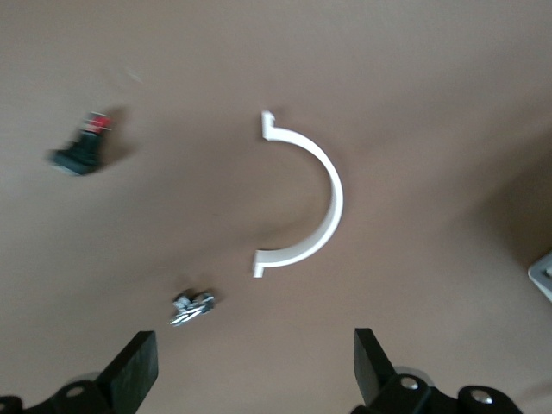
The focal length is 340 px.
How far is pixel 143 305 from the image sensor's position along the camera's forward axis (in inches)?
17.19

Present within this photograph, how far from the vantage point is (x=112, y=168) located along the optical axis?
362 millimetres

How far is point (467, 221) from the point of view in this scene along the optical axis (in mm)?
412

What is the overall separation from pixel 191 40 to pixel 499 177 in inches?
14.68

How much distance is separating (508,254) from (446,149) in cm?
18.1

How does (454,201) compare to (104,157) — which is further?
(454,201)

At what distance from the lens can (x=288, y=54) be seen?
0.326 m

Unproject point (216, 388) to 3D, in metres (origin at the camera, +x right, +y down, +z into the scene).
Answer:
(-0.095, 0.270, 0.505)

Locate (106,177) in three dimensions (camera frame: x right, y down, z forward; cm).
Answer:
(-18.9, -3.7, 36.6)

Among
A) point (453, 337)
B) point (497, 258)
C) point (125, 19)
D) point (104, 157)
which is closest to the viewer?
point (125, 19)

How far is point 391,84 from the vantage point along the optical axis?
34.3cm

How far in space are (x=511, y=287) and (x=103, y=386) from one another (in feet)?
1.691

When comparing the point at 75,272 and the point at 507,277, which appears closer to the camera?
the point at 75,272

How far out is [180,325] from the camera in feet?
1.482

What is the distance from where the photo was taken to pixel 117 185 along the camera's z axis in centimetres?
37.0

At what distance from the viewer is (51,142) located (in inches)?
13.69

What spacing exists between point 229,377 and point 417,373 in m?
0.291
